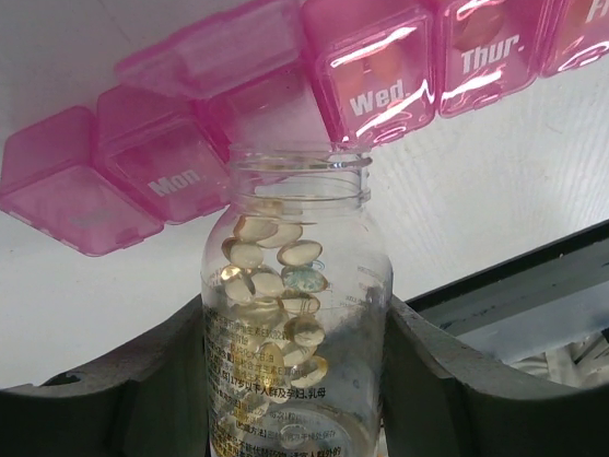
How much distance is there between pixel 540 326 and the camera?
0.54 metres

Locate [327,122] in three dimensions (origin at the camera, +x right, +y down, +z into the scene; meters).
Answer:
(0.006, -0.027, 0.113)

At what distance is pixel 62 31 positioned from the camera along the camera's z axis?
97mm

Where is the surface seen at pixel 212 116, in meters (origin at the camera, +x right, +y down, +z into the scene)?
(-0.022, -0.027, 0.105)

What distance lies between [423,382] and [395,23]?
2.98 inches

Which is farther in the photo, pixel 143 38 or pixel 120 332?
pixel 120 332

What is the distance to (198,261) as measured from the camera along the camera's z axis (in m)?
0.20

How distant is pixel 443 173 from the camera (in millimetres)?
190

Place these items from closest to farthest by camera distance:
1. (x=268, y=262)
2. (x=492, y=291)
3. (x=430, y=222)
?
(x=268, y=262)
(x=430, y=222)
(x=492, y=291)

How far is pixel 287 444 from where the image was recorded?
10.0 cm

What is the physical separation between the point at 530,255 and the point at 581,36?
0.24 metres

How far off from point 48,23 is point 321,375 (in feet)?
0.33

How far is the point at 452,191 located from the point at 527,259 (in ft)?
0.51

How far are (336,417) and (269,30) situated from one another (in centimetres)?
9.3

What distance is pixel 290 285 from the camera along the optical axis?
97mm

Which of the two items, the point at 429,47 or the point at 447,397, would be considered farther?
the point at 429,47

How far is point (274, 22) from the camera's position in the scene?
101 mm

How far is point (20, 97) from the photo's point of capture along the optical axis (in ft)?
0.35

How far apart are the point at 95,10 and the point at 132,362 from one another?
0.250 ft

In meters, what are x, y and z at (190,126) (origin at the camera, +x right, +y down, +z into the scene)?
(-0.027, -0.024, 0.103)

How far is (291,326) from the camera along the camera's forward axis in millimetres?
97

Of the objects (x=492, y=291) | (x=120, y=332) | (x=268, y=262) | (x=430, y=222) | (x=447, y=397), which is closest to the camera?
(x=447, y=397)

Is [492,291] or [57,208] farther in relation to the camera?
[492,291]
